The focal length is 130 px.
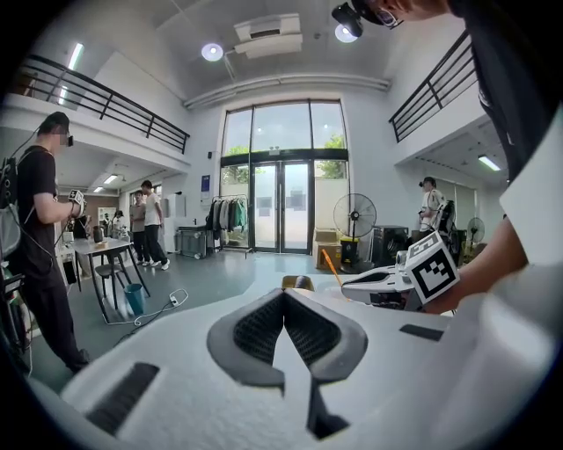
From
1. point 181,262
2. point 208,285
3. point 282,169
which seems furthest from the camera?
point 282,169

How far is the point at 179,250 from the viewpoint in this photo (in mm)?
3164

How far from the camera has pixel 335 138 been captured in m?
3.184

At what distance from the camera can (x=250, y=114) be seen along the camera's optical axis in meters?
3.468

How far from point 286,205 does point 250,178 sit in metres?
1.249

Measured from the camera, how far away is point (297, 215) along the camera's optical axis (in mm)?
3541

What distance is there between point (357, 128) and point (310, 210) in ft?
8.515

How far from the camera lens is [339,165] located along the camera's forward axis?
10.765 feet

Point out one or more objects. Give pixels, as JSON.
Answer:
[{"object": "stick", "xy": [330, 263]}]

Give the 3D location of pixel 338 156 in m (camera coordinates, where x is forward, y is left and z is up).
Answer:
(3.182, -1.492, 1.797)

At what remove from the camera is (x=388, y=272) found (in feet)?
0.666

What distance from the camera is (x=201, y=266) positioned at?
97.94 inches

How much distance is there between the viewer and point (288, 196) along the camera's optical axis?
3533mm

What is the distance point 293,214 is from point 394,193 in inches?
108.22

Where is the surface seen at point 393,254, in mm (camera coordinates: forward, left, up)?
(2200, -2251, -616)

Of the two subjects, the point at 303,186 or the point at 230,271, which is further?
the point at 303,186

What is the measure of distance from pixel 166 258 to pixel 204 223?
1.517 meters
